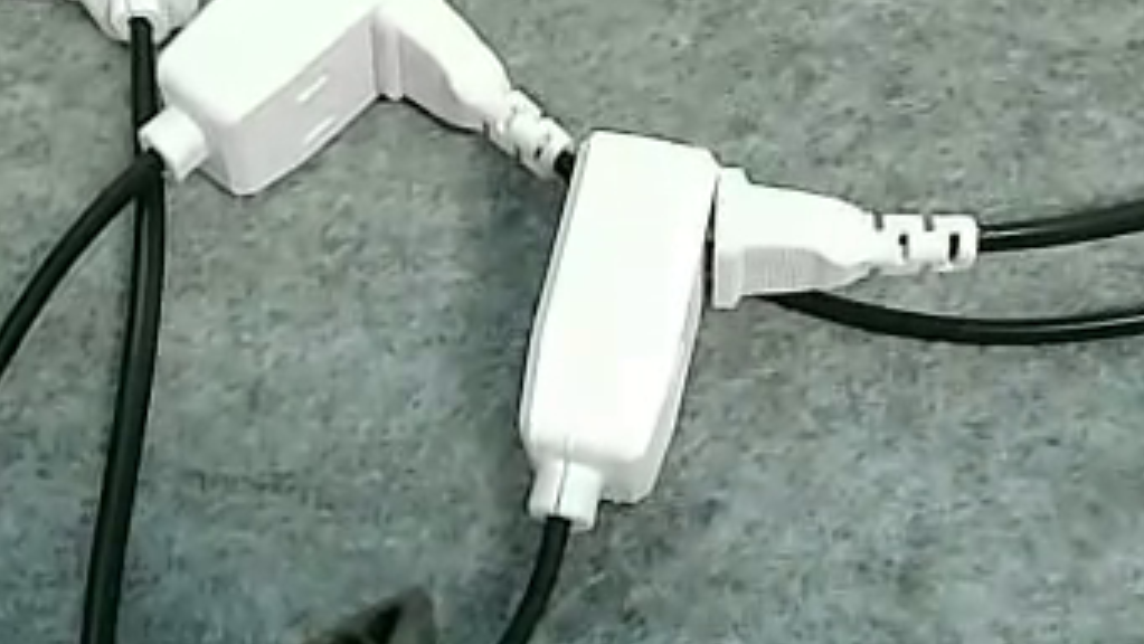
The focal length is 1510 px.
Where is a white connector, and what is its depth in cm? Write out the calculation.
Position in the image: (343, 21)
Edges: (243, 193), (460, 19)
Size in pixels = √((460 - 243)² + (193 - 19)²) = 278 px
Physical size ≈ 4.7 cm
Depth = focal length · physical size / size in pixels = 1510 · 4.7 / 278 = 25.5 cm
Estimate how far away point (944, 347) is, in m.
0.230
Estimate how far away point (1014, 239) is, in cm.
23.2
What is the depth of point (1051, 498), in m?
0.216
